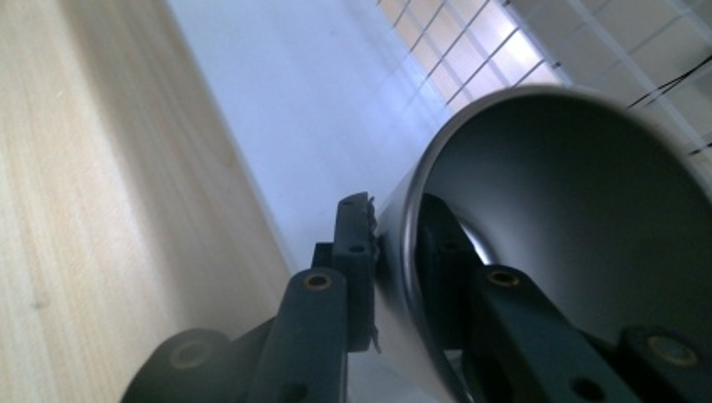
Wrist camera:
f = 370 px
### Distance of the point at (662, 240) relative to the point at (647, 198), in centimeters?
1.5 centimeters

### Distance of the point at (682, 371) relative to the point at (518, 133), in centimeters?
10.1 centimeters

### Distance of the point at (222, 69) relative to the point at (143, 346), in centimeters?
14.8 centimeters

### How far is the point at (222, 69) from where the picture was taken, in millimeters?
209 millimeters

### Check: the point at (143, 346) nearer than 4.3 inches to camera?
Nope

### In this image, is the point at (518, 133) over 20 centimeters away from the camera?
Nope

